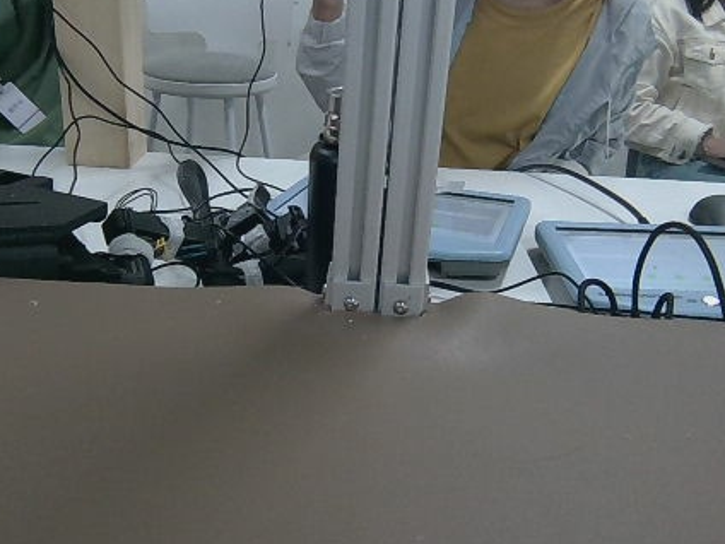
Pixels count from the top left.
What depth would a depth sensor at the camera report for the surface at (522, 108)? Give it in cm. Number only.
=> 129.7
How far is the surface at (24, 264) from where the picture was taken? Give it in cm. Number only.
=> 58.1
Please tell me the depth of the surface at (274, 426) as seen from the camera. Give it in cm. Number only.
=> 42.0
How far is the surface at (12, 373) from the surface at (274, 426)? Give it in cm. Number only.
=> 15.9
